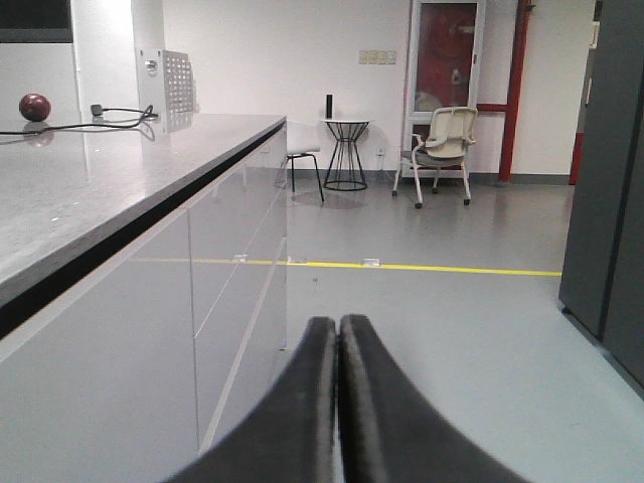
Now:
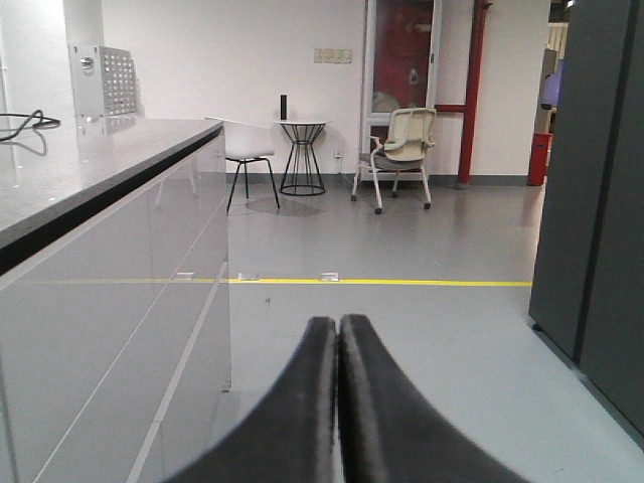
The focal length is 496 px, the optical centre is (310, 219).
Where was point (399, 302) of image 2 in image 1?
[437, 285]
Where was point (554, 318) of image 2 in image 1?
[582, 300]
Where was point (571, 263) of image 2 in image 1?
[597, 248]
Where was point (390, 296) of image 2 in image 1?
[428, 280]
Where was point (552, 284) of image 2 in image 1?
[580, 269]
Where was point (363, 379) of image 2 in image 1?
on the gripper
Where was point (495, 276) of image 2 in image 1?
[530, 266]
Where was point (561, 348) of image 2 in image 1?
[587, 328]
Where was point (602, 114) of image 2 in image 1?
[626, 111]
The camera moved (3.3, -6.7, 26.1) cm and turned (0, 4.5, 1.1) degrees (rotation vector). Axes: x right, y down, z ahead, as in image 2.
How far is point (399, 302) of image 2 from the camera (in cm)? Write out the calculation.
In image 1: (437, 285)
Lens distortion: small
Corrected for the turn = (437, 285) rotated by (0, -4.5, -1.1) degrees = (397, 282)
Disparity in y = 282 - 302 = -20 px
Pixels from centre = 282 - 219 = 63 px
Depth = (focal length × move down - pixels from centre × move ahead) / disparity = (496 × (-6.7) - 63 × 26.1) / (-20) = (-3323.2 - 1644.3) / (-20) = -4967.5 / (-20) = 248.4 cm
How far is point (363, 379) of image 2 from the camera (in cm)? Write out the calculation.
In image 1: it moves with the camera, so can't triangulate
Depth by eye ≈ 8.7 cm
